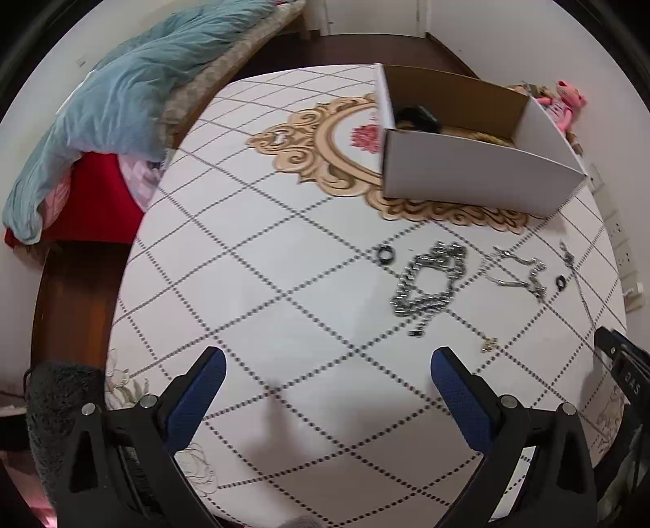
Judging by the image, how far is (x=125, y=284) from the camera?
19.6 cm

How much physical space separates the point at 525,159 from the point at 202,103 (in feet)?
2.069

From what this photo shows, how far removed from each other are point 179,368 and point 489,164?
276 mm

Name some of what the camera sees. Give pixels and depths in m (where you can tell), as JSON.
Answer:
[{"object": "heavy silver chain", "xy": [430, 284]}, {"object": "black band", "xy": [414, 116]}, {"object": "blue quilt", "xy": [122, 94]}, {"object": "thinner chain", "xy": [516, 274]}, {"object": "patterned table", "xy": [252, 301], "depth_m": 0.176}, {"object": "white cardboard box", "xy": [475, 175], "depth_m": 0.148}]

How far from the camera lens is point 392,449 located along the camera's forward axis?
129mm

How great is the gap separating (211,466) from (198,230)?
7.98 inches

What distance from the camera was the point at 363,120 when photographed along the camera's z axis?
0.236 meters

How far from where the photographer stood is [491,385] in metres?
0.133

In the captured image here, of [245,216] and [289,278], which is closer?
[289,278]

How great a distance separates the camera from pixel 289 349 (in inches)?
6.33

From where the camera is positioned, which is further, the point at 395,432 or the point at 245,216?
the point at 245,216

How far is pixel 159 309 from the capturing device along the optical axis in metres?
0.182

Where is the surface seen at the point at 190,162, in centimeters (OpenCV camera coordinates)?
(-16.4, -13.6, 24.6)

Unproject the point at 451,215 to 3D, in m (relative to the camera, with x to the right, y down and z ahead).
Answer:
(0.102, -0.050, 0.182)

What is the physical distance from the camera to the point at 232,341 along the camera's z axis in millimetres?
166

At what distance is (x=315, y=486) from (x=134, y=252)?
0.897 feet

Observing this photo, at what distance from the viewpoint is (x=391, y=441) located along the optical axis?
0.431 ft

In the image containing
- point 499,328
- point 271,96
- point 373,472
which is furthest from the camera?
point 271,96
